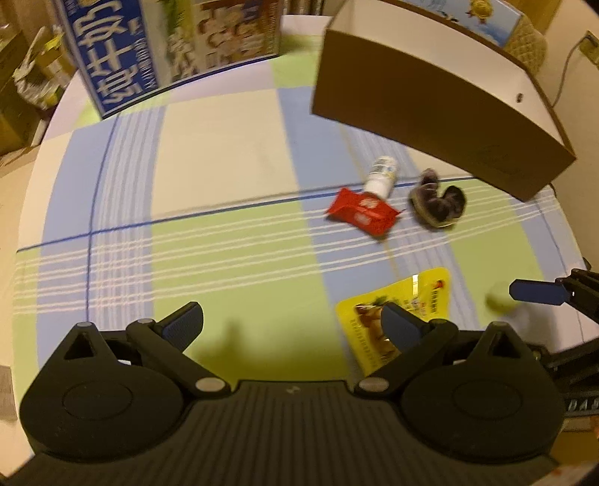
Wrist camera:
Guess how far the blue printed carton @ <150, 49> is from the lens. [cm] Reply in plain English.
In camera coordinates, the blue printed carton @ <150, 49> has a depth of 23.8 cm.

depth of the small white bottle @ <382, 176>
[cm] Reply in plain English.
The depth of the small white bottle @ <382, 176> is 25.7 cm.

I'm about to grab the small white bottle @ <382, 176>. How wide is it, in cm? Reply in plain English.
In reality, the small white bottle @ <382, 176> is 2.7 cm wide.

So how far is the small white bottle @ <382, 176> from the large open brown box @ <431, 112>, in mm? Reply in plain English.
Measured point to point, the small white bottle @ <382, 176> and the large open brown box @ <431, 112> are 96 mm apart.

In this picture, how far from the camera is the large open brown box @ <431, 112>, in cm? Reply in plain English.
In camera coordinates, the large open brown box @ <431, 112> has a depth of 25.1 cm.

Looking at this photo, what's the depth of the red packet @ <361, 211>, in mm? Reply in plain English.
Along the camera's viewing axis, the red packet @ <361, 211> is 237 mm out.

